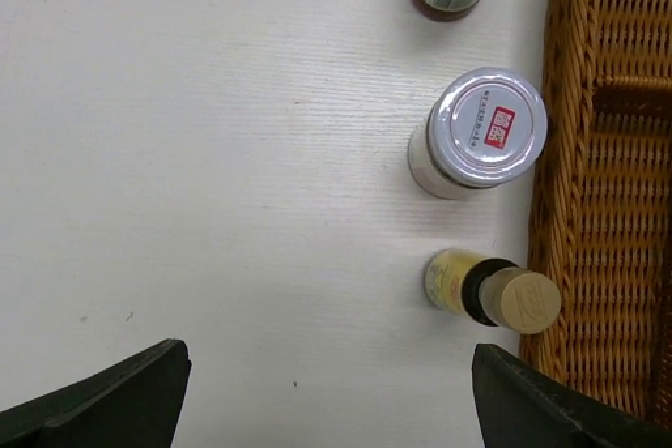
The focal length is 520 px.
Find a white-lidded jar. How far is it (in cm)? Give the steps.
Position in the image: (479, 140)
Opposite edges: (435, 105), (523, 171)
Apparent size = √((523 - 435)² + (171 - 105)²) = 110 px
Real size ≈ 5.8 cm
Distance from the camera = focal length × real size / apparent size = 520 × 5.8 / 110 = 27.4 cm
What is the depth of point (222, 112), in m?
0.357
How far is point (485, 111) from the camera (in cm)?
26.9
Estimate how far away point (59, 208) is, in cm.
36.1
